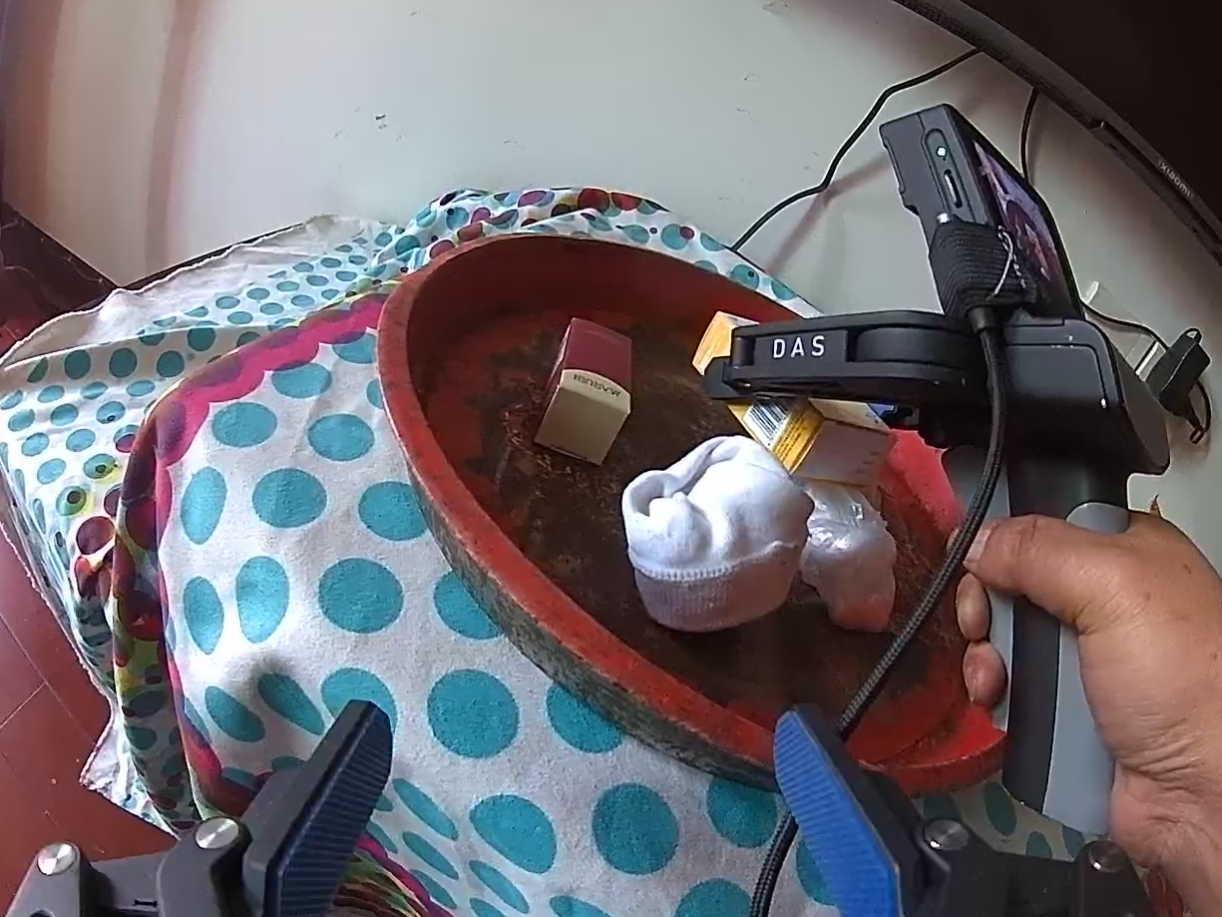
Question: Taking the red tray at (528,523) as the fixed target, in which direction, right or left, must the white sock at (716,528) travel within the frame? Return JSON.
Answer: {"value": "left"}

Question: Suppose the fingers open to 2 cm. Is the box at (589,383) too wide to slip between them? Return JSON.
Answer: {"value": true}

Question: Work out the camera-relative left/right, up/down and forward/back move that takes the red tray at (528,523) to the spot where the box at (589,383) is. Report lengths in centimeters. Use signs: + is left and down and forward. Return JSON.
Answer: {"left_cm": -2.1, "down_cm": -5.2, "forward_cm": 1.7}

